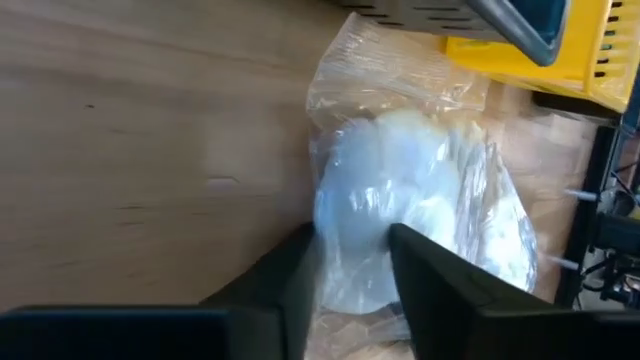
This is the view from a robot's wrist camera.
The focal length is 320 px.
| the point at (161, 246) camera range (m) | 0.08 |
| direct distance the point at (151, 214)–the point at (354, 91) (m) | 0.07 |
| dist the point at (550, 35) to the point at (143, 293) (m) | 0.11 |
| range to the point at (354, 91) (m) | 0.10 |
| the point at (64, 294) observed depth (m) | 0.07 |
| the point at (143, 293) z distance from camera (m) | 0.08 |
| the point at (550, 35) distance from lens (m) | 0.08 |
